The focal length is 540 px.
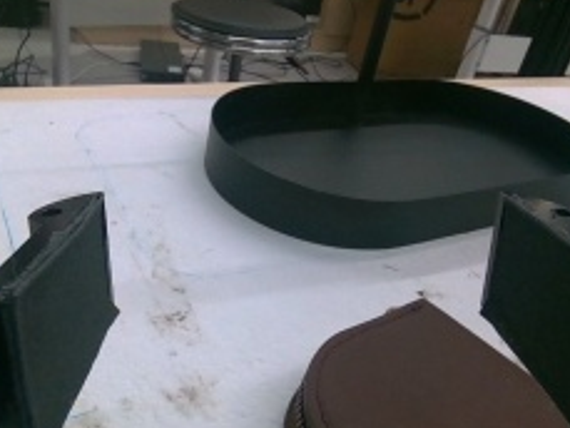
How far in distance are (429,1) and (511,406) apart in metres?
2.601

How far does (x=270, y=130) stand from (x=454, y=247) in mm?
150

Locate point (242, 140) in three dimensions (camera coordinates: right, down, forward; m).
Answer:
(-0.029, -0.049, 0.358)

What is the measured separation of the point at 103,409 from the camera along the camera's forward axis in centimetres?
17.3

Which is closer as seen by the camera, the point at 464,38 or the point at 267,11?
the point at 267,11

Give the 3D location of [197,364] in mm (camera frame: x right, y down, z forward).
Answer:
(-33, 56, 198)

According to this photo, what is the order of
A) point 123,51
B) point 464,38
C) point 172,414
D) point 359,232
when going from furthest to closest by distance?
point 464,38
point 123,51
point 359,232
point 172,414

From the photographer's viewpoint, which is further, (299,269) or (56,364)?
(299,269)

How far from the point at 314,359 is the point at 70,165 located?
0.196 metres

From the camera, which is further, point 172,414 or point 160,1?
point 160,1

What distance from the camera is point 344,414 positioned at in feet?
0.511

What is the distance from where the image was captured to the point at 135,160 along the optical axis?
0.318 meters

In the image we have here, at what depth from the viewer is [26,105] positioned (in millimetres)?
352

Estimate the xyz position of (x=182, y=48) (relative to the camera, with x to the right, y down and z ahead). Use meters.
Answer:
(-0.460, -0.740, 2.401)

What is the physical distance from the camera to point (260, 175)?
274 mm

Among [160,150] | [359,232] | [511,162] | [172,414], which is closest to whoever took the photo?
[172,414]

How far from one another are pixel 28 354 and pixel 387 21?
362 mm

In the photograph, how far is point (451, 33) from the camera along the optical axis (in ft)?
8.475

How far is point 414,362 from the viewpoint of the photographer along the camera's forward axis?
179 mm

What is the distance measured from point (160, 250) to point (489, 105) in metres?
0.333

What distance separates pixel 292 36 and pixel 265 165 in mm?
901

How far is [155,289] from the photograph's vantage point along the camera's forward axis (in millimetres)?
227

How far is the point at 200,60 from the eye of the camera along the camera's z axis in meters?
2.328
